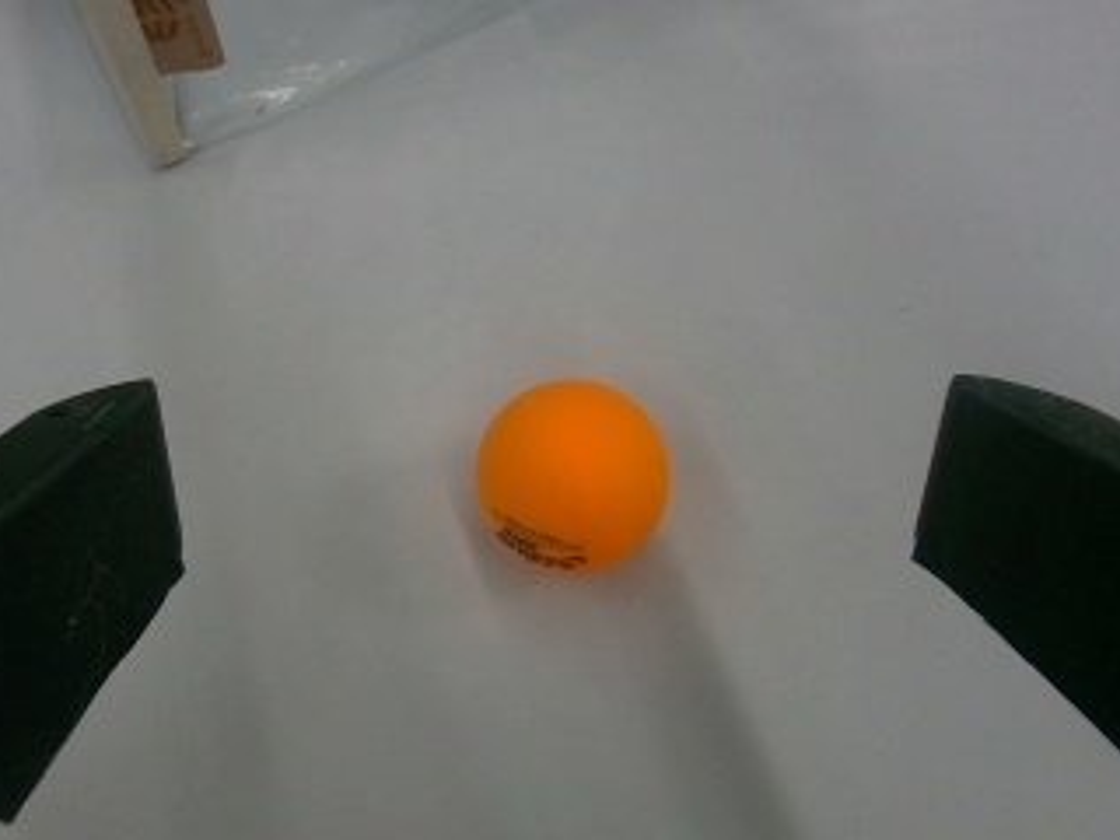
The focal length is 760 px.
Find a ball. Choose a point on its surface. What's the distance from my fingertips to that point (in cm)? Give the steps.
Where the fingertips would meet: at (552, 464), depth: about 11.2 cm
Ball: at (575, 474), depth: about 14.3 cm
Ahead = object depth - fingertip depth = 14.3 - 11.2 = 3.1 cm
Right of the fingertips: about 0.7 cm
Down from the fingertips: about 0.4 cm
Straight-line distance = sqrt(ahead^2 + right^2 + down^2) = sqrt(3.1^2 + 0.7^2 + 0.4^2) = 3.2 cm
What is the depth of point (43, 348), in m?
0.202
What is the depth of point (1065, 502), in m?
0.072
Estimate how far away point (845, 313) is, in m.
0.191
